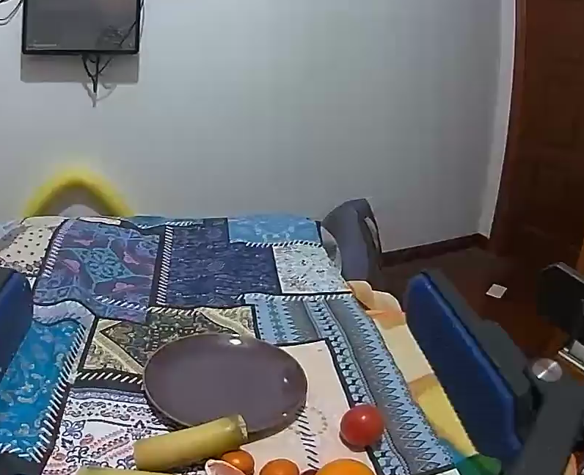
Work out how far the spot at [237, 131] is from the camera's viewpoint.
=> The distance from the camera to the spot at [237, 131] comes out to 5.4 ft.
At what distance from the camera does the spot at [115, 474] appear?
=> The spot at [115, 474] sits 1.1 ft from the camera.
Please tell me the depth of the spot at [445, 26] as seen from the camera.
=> Relative to the camera, the spot at [445, 26] sits at a depth of 6.2 ft.
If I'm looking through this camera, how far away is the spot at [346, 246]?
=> In this image, the depth of the spot at [346, 246] is roughly 5.8 ft.
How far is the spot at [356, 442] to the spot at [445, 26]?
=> The Euclidean distance from the spot at [356, 442] to the spot at [445, 26] measures 6.5 ft.
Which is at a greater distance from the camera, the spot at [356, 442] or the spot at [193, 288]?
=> In terms of distance to the camera, between the spot at [356, 442] and the spot at [193, 288] the larger belongs to the spot at [193, 288].
